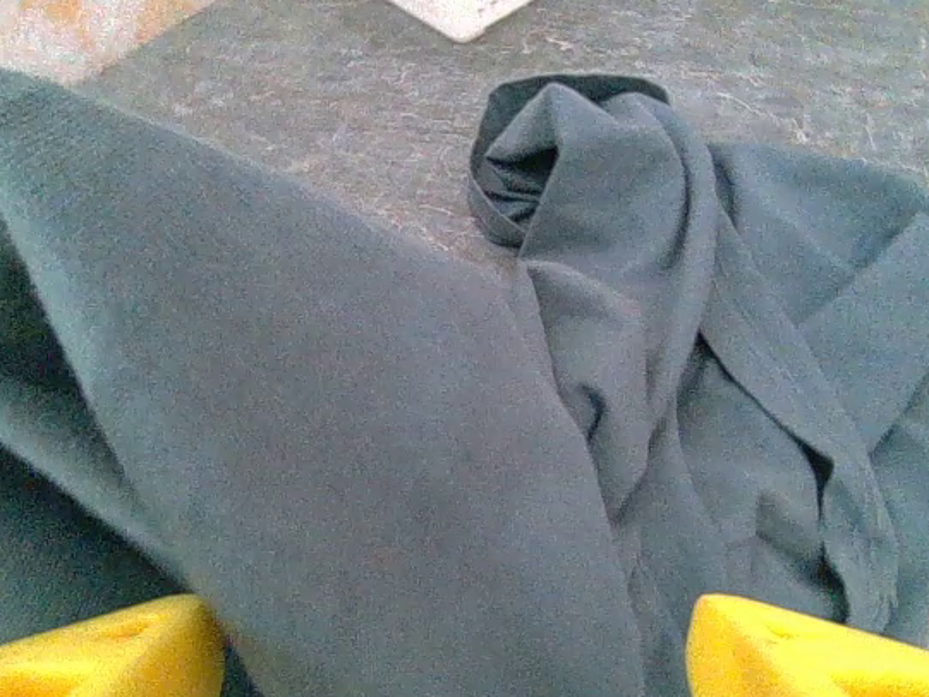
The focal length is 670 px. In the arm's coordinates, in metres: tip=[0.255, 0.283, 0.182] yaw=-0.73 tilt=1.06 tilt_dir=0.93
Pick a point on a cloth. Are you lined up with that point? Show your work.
Cloth: at (452, 496)
Where the gripper would land, going straight down: (474, 656)
Offset right in the image ≈ -0.001 m
Offset up in the image ≈ 0.024 m
Image right, in the arm's axes = (cos(yaw), sin(yaw)) = (cos(-0.73), sin(-0.73)) = (0.745, -0.667)
Image up, in the arm's axes = (-sin(yaw), cos(yaw)) = (0.667, 0.745)
Move = offset right × image right + offset up × image up = -0.001 × (0.745, -0.667) + 0.024 × (0.667, 0.745) = (0.015, 0.019) m
Target = tip + move = (0.255, 0.283) + (0.015, 0.019) = (0.270, 0.302) m
Length of the move = √(0.015² + 0.019²) = 0.024 m
Lined up (within 0.02 m)? 0.024 ≥ 0.02, so no
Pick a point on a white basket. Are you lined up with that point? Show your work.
White basket: at (459, 2)
Where the gripper would land, going straight down: (474, 656)
Offset right in the image ≈ -0.015 m
Offset up in the image ≈ 0.417 m
Image right, in the arm's axes = (cos(yaw), sin(yaw)) = (cos(-0.73), sin(-0.73)) = (0.745, -0.667)
Image up, in the arm's axes = (-sin(yaw), cos(yaw)) = (0.667, 0.745)
Move = offset right × image right + offset up × image up = -0.015 × (0.745, -0.667) + 0.417 × (0.667, 0.745) = (0.267, 0.321) m
Target = tip + move = (0.255, 0.283) + (0.267, 0.321) = (0.522, 0.604) m
Length of the move = √(0.267² + 0.321²) = 0.418 m
Lined up (within 0.02 m)? 0.418 ≥ 0.02, so no
